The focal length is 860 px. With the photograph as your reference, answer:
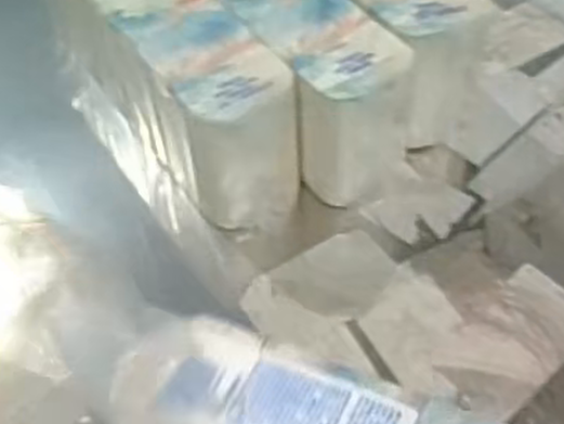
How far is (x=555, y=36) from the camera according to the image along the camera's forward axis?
90.2 centimetres

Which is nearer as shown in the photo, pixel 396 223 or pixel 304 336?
pixel 304 336

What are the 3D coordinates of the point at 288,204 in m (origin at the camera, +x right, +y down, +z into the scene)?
(0.006, -0.007, 0.770)

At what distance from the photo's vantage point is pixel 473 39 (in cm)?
72.3

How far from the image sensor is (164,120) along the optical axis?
0.730 metres

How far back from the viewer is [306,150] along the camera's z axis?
752 millimetres

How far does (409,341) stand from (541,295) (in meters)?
0.115

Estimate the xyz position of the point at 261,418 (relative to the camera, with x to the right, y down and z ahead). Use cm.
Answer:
(-1.1, 11.4, 48.1)

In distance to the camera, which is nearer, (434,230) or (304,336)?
(304,336)

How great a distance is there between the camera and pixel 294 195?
77.1 centimetres

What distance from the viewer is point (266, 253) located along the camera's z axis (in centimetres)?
76.6

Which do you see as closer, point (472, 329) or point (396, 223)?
point (472, 329)

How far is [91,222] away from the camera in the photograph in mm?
914

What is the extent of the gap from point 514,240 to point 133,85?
1.180 feet

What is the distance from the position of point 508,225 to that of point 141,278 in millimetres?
398

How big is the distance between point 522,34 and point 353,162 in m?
0.314

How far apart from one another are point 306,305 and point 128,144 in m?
0.281

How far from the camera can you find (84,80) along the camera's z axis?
35.01 inches

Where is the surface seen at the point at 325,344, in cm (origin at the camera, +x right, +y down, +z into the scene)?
(3.3, 10.1, 66.4)

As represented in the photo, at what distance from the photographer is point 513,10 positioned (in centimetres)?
93.4

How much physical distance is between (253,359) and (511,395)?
23.6 cm
